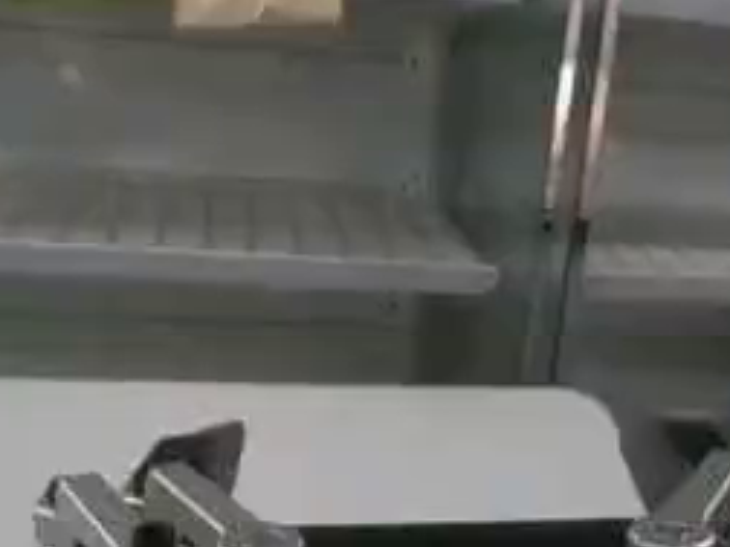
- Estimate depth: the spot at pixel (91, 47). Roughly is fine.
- 56 inches
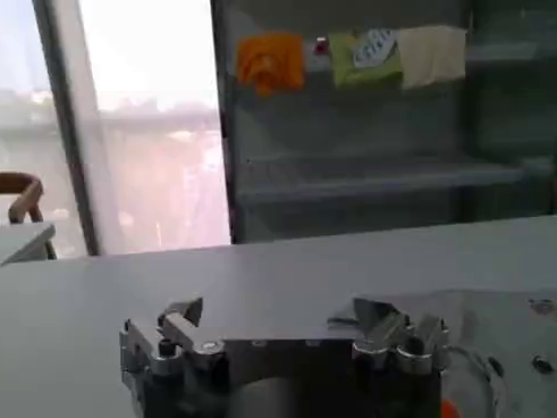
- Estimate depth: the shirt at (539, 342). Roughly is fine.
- 14 inches
